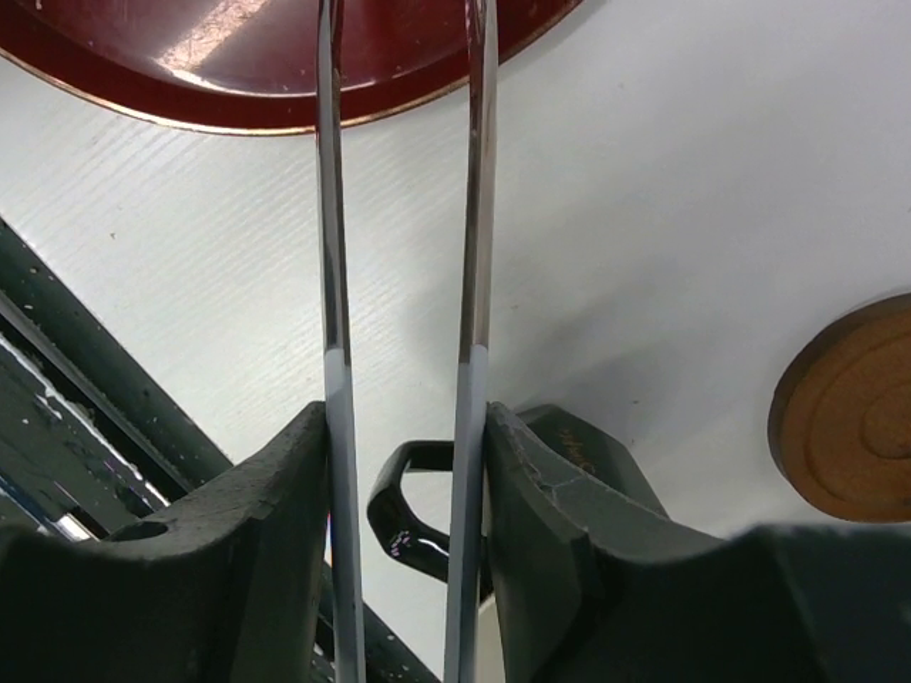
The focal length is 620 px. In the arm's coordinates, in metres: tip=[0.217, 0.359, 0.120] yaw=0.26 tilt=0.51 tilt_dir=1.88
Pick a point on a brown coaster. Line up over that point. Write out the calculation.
Brown coaster: at (896, 404)
Spot straight below the gripper: (416, 285)
Error right in the picture ~ 0.204 m
Error up in the picture ~ -0.048 m
Picture right, in the arm's axes = (cos(yaw), sin(yaw)) = (cos(0.26), sin(0.26)) = (0.966, 0.257)
Picture up, in the arm's axes = (-sin(yaw), cos(yaw)) = (-0.257, 0.966)
Move = error right * picture right + error up * picture up = 0.204 * (0.966, 0.257) + (-0.048) * (-0.257, 0.966) = (0.209, 0.006) m
Goal = tip + move = (0.217, 0.359) + (0.209, 0.006) = (0.426, 0.365) m
Distance to move = sqrt(0.209**2 + 0.006**2) = 0.209 m
Lined up to begin with (within 0.02 m)? 0.209 >= 0.02, so no
